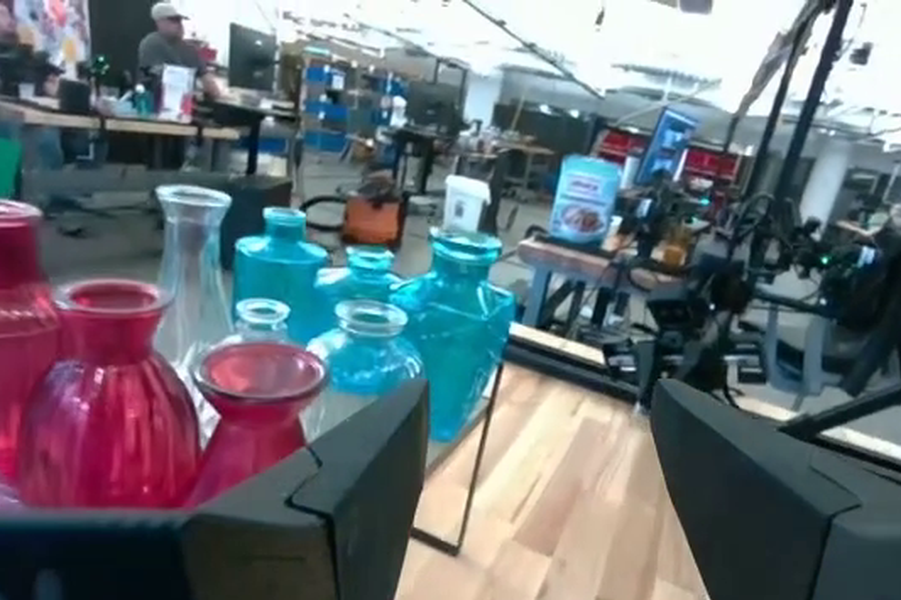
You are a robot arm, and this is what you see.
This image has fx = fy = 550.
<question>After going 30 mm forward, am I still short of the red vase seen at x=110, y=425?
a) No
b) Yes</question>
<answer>b) Yes</answer>
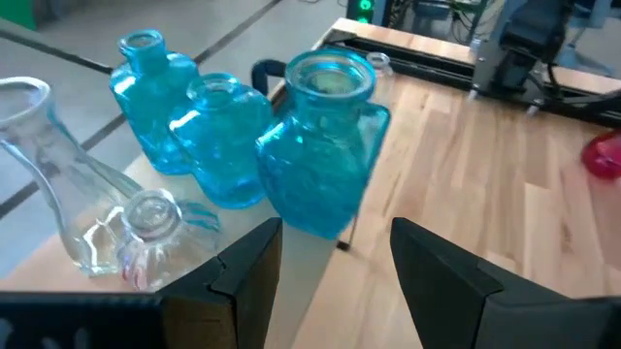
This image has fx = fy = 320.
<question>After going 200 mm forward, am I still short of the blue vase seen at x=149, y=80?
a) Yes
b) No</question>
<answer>b) No</answer>
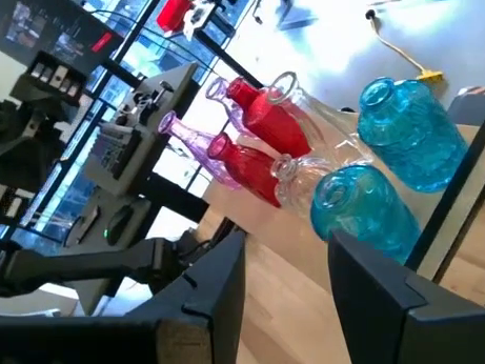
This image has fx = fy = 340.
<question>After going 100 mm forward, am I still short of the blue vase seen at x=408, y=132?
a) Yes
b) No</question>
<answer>a) Yes</answer>
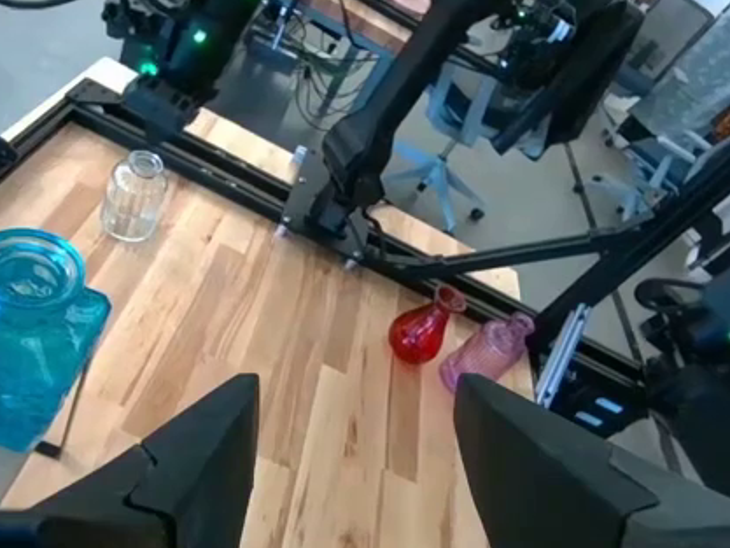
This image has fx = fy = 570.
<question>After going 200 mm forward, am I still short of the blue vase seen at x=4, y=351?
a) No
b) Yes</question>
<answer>a) No</answer>
